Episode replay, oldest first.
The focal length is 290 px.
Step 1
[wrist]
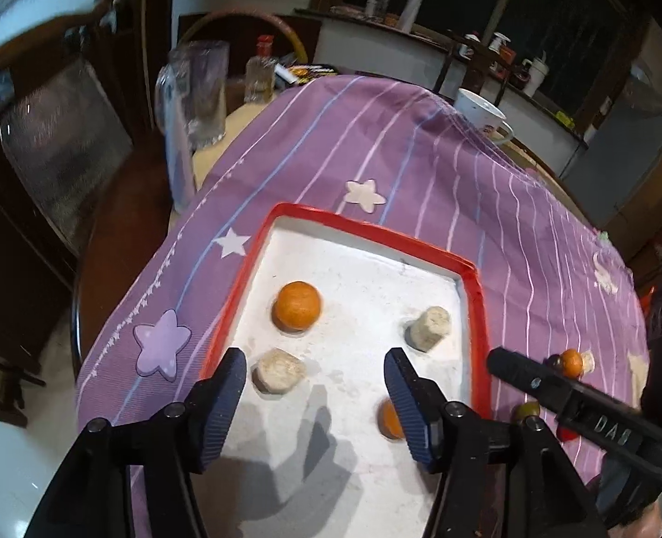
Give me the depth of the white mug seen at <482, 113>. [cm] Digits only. 40.2
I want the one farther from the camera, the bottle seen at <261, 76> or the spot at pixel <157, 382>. bottle seen at <261, 76>
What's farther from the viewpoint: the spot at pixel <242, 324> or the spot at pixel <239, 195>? spot at pixel <239, 195>
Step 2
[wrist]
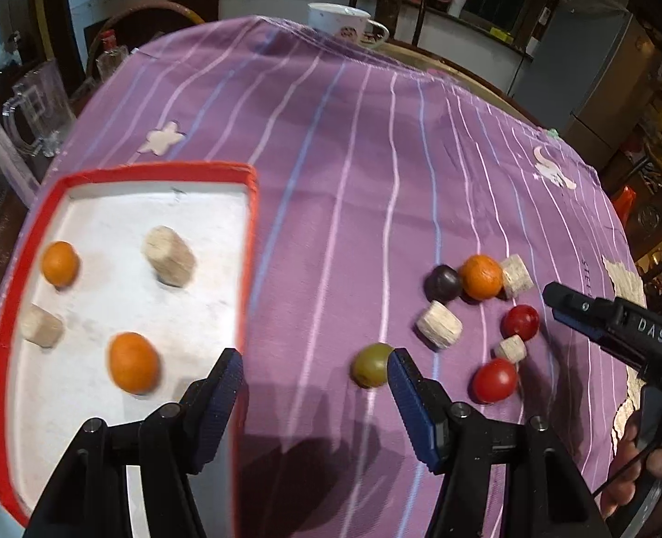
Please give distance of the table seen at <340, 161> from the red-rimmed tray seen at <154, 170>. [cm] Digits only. 16.3
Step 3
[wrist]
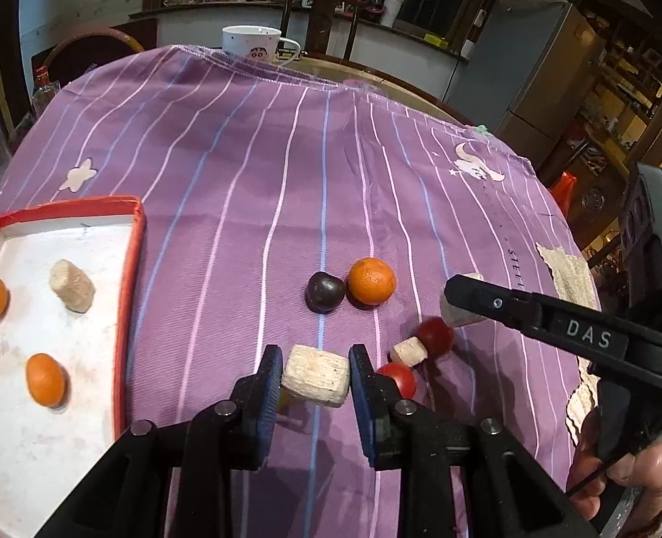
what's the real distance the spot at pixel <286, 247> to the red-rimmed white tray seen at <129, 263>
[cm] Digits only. 12.4
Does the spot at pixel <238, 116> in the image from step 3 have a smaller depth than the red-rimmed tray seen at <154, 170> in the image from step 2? no
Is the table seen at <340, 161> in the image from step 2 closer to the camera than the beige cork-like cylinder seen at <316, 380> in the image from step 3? no
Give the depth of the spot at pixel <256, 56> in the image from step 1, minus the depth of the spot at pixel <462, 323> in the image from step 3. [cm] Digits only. 22.8
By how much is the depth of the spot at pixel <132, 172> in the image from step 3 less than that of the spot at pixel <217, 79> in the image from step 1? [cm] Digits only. 6.4
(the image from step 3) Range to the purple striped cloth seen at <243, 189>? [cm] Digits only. 25.1
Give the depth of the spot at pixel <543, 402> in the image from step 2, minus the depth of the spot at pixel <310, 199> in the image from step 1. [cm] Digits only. -11.5
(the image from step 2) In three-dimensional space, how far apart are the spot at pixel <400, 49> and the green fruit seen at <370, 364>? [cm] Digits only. 85.5
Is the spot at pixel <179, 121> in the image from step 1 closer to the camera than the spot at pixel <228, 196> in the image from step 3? yes
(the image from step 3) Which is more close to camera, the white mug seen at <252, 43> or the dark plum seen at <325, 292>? dark plum
